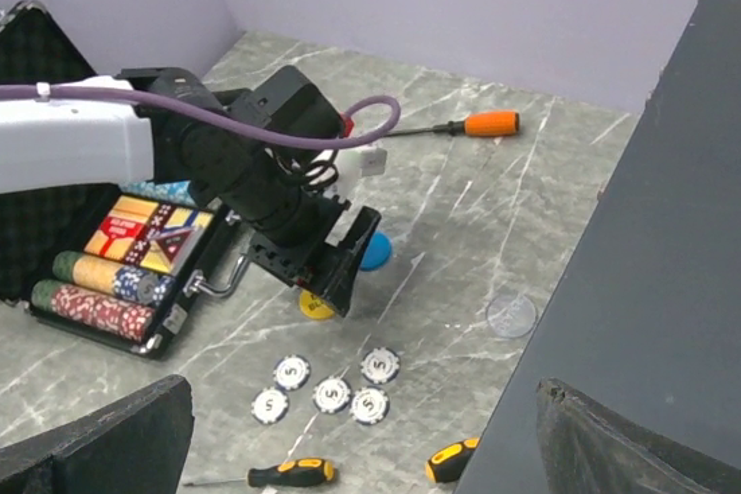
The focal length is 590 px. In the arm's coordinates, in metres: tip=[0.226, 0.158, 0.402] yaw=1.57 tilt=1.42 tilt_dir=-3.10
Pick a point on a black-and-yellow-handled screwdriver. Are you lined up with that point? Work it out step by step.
Black-and-yellow-handled screwdriver: pixel (307, 471)
Spot straight below the gripper: (423, 477)
Offset right in the image: about -0.160 m
Offset up in the image: about 0.091 m
Image right, in the arm's axes = (cos(yaw), sin(yaw)) = (cos(1.57), sin(1.57)) = (0.001, 1.000)
Image up, in the arm's axes = (-sin(yaw), cos(yaw)) = (-1.000, 0.001)
Move = offset right * image right + offset up * image up = -0.160 * (0.001, 1.000) + 0.091 * (-1.000, 0.001) = (-0.091, -0.160) m
Target = tip + move = (0.226, 0.158) + (-0.091, -0.160) = (0.135, -0.002) m
Distance to move = sqrt((-0.091)^2 + (-0.160)^2) = 0.184 m
Lined up (within 0.02 m)? 0.184 >= 0.02, so no
